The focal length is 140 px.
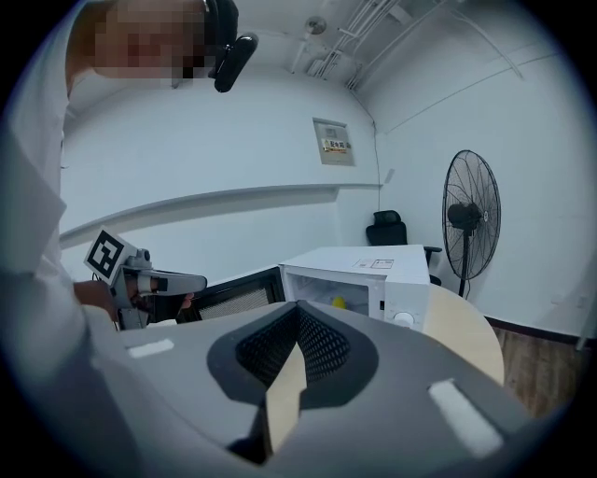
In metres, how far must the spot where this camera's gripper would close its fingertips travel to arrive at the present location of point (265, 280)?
0.362

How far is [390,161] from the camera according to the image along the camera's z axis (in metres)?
1.381

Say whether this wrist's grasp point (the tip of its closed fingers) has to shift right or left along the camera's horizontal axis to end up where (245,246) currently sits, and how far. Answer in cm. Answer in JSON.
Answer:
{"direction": "left", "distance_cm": 45.9}

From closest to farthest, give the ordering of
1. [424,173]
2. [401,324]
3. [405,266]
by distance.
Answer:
[401,324], [405,266], [424,173]

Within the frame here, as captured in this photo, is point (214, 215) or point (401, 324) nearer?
point (401, 324)

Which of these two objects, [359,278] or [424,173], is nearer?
[359,278]

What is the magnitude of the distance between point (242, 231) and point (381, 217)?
4.606ft

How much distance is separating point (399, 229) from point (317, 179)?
1036 millimetres

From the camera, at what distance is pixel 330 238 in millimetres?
1442

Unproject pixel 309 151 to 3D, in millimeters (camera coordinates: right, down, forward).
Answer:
(92, -779, 1198)

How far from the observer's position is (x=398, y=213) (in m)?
1.427

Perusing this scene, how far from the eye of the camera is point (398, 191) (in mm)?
1379

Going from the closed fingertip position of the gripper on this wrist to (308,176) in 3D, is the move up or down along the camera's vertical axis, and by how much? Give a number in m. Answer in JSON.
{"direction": "up", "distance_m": 0.573}

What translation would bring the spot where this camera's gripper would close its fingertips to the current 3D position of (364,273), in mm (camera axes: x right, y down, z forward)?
(148, 29, 178)

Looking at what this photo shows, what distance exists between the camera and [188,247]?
3.344 ft

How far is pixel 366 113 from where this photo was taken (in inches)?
56.41

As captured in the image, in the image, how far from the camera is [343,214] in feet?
4.601

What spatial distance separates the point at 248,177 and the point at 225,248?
2.043ft

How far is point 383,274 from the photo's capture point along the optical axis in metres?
0.254

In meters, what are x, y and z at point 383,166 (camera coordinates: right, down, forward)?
(1.005, -0.818, 1.434)

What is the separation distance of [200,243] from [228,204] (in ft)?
1.335

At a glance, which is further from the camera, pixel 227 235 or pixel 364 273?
pixel 227 235

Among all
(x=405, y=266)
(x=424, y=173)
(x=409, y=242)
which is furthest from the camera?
(x=409, y=242)

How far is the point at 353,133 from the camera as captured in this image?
1.364 m

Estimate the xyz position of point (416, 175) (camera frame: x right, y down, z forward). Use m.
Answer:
(1.219, -0.628, 1.150)

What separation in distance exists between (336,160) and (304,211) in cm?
63.6

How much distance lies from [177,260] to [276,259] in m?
0.886
